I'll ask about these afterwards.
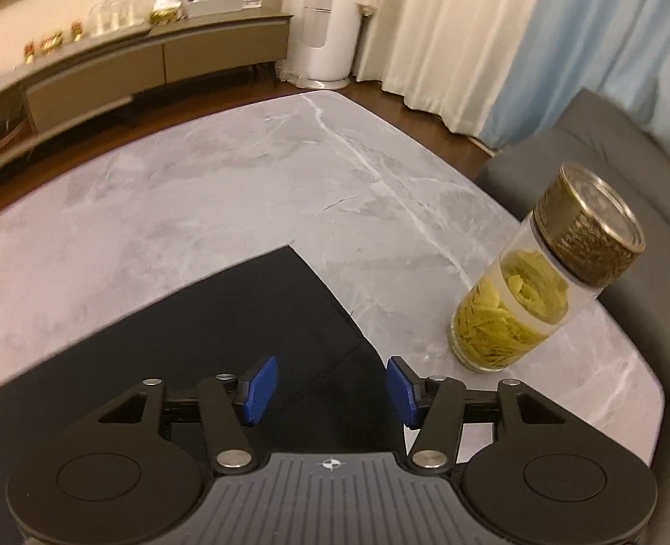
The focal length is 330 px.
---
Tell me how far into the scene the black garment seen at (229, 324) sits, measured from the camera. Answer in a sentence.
Along the camera's viewing axis, the black garment seen at (229, 324) is 0.22 m out.
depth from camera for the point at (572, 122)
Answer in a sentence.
Seen from the camera, the point at (572, 122) lies at a depth of 0.85 m.
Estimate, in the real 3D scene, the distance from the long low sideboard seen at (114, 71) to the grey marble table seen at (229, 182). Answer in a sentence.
Taking depth into account, the long low sideboard seen at (114, 71) and the grey marble table seen at (229, 182) are 1.11 m apart.
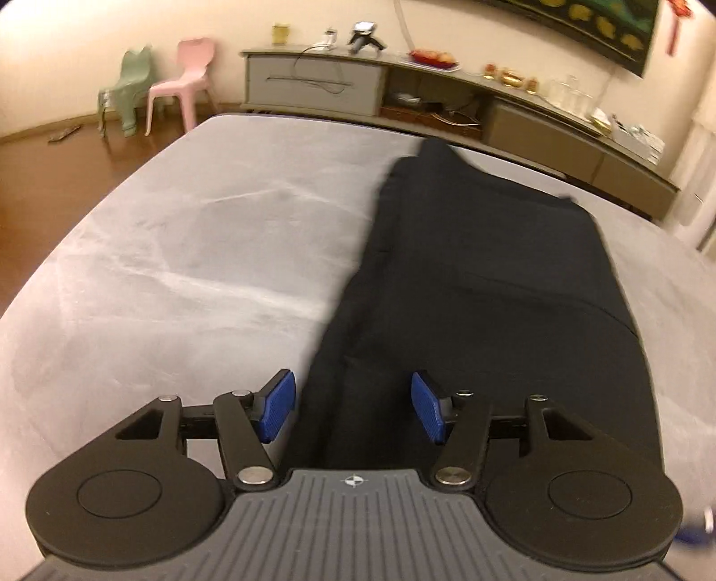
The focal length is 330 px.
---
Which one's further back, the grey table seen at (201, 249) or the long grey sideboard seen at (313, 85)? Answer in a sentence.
As for the grey table seen at (201, 249) and the long grey sideboard seen at (313, 85), the farther away is the long grey sideboard.
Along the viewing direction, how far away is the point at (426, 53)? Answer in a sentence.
The distance from the camera to the point at (426, 53) is 1.29 m.
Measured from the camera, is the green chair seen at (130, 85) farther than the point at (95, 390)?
Yes.
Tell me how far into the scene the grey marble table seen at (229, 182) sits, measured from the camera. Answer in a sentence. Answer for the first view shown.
The range from the camera to the grey marble table seen at (229, 182) is 0.31 m.
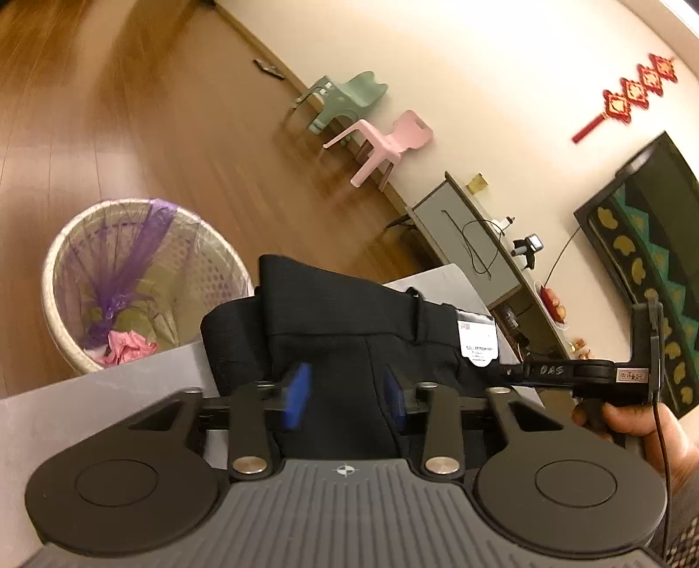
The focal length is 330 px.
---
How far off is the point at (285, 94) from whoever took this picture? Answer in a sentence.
The point at (285, 94) appears at a camera distance of 2.00 m.
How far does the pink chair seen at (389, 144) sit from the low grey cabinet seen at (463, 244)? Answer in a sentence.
The pink chair seen at (389, 144) lies at a distance from the low grey cabinet seen at (463, 244) of about 0.78 m.
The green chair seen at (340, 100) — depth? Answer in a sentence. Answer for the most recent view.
The green chair seen at (340, 100) has a depth from the camera of 1.83 m.
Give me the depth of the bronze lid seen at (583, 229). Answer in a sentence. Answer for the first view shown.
The distance from the camera to the bronze lid seen at (583, 229) comes out to 0.12 m.
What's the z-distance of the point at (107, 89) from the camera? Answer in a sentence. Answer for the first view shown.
Looking through the camera, the point at (107, 89) is about 0.88 m away.
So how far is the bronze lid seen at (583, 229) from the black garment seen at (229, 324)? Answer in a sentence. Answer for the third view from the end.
Measured in 3D, the distance from the bronze lid seen at (583, 229) to the black garment seen at (229, 324) is 0.22 m.
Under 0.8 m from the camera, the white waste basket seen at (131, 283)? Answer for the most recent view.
Yes.
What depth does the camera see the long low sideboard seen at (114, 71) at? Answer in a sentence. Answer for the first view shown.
The long low sideboard seen at (114, 71) lies at roughly 0.84 m from the camera.
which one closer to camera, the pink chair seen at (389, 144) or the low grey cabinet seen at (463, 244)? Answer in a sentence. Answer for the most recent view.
Of the pink chair seen at (389, 144) and the low grey cabinet seen at (463, 244), nearest the camera position is the low grey cabinet.
